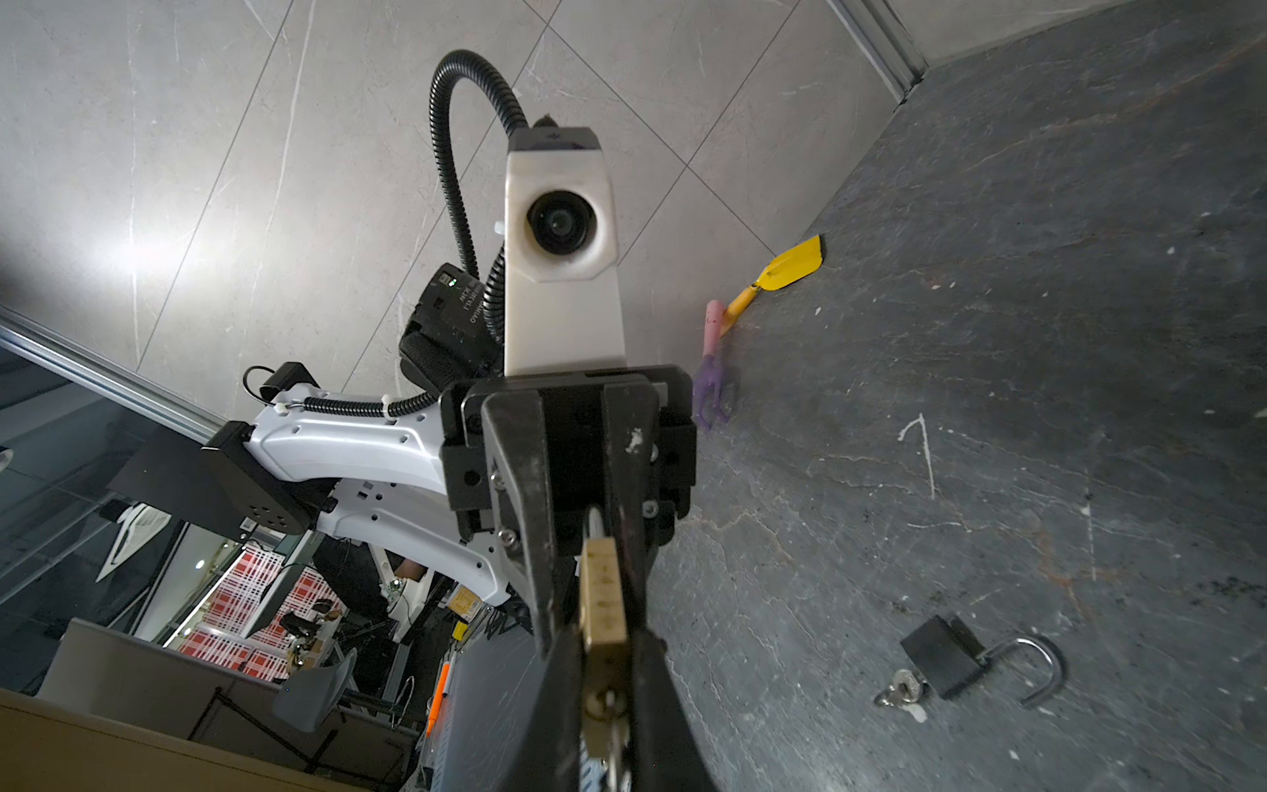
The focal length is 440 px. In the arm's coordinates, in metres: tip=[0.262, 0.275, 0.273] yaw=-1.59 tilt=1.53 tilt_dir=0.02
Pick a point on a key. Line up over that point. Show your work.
Key: pixel (614, 741)
Going straight down, the gripper lands: below the image
Offset right in the image ≈ 0.002 m
Offset up in the image ≈ -0.017 m (as if seen from straight overhead; perspective puts the point's pixel above the landing spot)
Image right, in the arm's axes = (cos(yaw), sin(yaw)) = (cos(-1.59), sin(-1.59)) = (-0.019, -1.000)
Image up, in the arm's axes = (-sin(yaw), cos(yaw)) = (1.000, -0.019)
Move = offset right * image right + offset up * image up = 0.002 * (-0.019, -1.000) + (-0.017) * (1.000, -0.019) = (-0.017, -0.002) m
New position = tip + move = (0.262, 0.275) + (-0.017, -0.002) = (0.245, 0.273) m
Distance to move = sqrt((-0.017)^2 + (-0.002)^2) = 0.017 m
Already lined up (within 0.02 m)? 0.017 < 0.02, so yes
